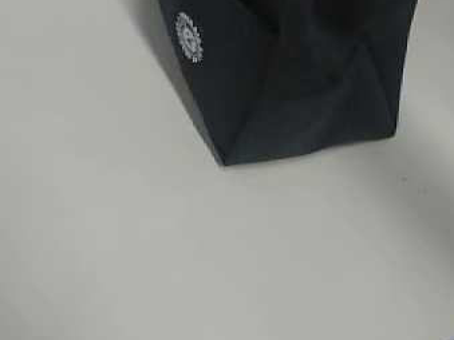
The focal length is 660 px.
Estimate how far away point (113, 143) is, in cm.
43.4
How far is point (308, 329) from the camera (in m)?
0.363
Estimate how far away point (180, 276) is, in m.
0.380
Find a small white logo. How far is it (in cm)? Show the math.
Position in the image: (188, 36)
Opposite edges: (180, 12), (197, 62)
Size in pixels = sqrt((197 - 180)**2 + (62 - 12)**2) = 53 px
Real size ~ 3.3 cm
Distance from the camera = focal length * real size / size in pixels = 660 * 3.3 / 53 = 41.1 cm
